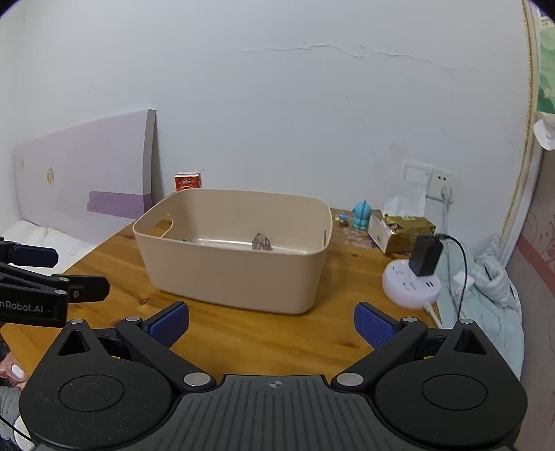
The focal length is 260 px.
Question: Say which is more distant from the camera: the spot at <195, 42> or the spot at <87, 200>.
Answer: the spot at <87, 200>

Question: What is the range offset of the spot at <69, 260> behind the spot at <449, 223>?
Answer: 23.0 cm

Question: What's the length of the vector from the spot at <195, 42> to the spot at <87, 200>?
Answer: 76.2 cm

Question: Not the pixel distance, the real one: how far is the spot at <449, 223> from the spot at <413, 189>?
Answer: 22.1 cm

Question: How far off is the spot at <254, 270> from whoever took this picture?
Answer: 31.7 cm

